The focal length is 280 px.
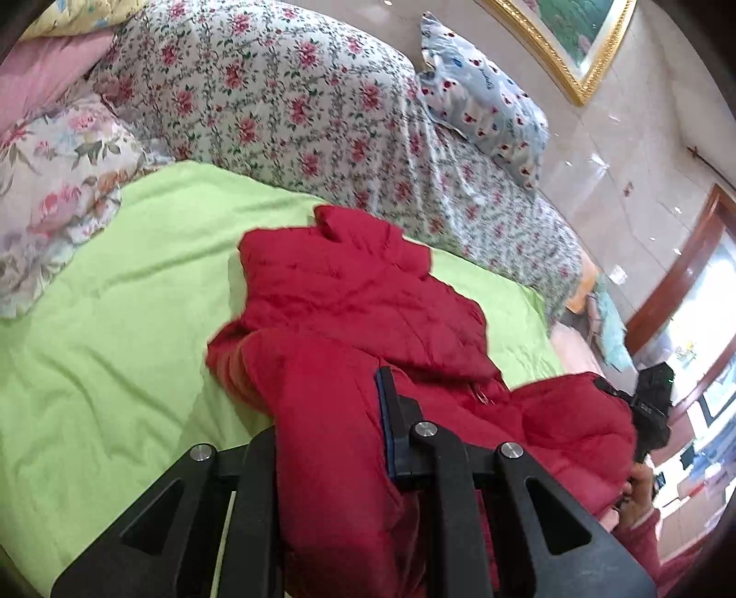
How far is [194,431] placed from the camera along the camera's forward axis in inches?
8.46

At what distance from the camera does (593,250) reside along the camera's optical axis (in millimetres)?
1485

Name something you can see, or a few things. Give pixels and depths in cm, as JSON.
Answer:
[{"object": "red padded jacket", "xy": [369, 298], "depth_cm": 34.1}, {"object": "green sheet", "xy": [115, 322], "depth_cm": 23.0}]

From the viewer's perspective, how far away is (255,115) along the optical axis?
40.8cm

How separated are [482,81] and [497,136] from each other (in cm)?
15.7

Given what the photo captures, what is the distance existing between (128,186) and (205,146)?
17.1 cm

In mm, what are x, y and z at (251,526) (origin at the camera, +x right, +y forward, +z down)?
(-23, 44, 49)

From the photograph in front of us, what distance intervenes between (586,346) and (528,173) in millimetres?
1126

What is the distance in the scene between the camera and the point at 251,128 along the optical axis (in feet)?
1.388

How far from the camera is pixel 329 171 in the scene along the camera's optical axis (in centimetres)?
53.2

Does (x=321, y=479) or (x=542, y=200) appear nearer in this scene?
(x=321, y=479)

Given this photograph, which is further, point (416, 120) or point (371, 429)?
point (416, 120)

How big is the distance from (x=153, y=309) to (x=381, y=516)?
1.062 ft

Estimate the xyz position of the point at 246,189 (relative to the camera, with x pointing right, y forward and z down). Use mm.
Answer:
(-199, 462, -203)

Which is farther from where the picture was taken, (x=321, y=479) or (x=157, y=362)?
(x=157, y=362)

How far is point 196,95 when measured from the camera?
1.136 ft

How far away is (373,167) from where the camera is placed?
0.546m

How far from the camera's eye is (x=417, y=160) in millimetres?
553
